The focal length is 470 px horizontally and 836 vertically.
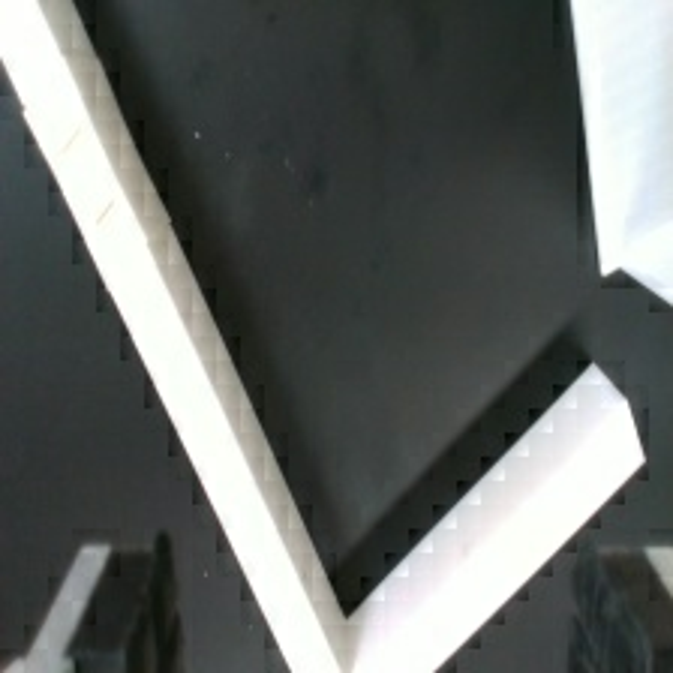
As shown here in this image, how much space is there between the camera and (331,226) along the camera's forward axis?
0.230m

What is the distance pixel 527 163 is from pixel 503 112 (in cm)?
1.8

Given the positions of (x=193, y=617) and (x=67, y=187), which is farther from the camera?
(x=193, y=617)

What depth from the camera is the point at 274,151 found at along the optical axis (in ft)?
0.733

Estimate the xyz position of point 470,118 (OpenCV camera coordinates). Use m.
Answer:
(0.060, -0.056, 0.223)

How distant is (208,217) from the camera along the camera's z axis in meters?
0.228

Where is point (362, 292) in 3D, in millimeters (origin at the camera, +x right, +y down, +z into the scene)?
(10, -11, 235)

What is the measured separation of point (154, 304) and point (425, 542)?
15.3cm

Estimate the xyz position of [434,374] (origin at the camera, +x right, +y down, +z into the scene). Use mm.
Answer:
(48, 12, 243)

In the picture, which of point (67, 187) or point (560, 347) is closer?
point (67, 187)

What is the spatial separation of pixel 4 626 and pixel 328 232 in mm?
218

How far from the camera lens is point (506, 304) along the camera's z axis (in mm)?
238

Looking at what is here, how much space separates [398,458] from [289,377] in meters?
0.062

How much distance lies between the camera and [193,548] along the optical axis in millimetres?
257

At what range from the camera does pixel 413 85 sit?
220mm

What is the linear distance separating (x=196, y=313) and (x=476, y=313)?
13.6 cm

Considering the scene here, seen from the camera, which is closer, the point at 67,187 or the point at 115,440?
the point at 67,187

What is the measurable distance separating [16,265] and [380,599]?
0.205 metres

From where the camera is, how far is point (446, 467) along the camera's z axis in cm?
25.2

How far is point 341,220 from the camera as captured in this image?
0.752 feet

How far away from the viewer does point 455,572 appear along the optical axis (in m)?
0.231
